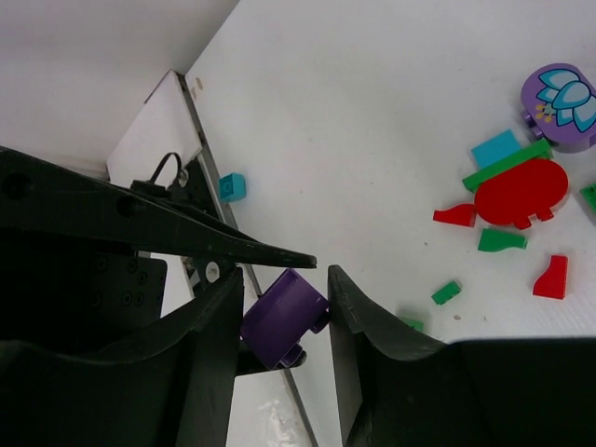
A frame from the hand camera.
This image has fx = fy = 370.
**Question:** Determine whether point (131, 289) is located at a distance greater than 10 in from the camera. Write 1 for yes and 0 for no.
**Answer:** 0

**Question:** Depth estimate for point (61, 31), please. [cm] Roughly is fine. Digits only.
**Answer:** 53

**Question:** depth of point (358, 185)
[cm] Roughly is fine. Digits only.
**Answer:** 40

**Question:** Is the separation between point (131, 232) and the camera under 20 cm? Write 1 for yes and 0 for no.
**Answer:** 1

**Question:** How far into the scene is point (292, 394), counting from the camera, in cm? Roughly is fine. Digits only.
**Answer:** 43

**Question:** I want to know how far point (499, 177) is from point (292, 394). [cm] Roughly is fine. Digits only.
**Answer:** 32

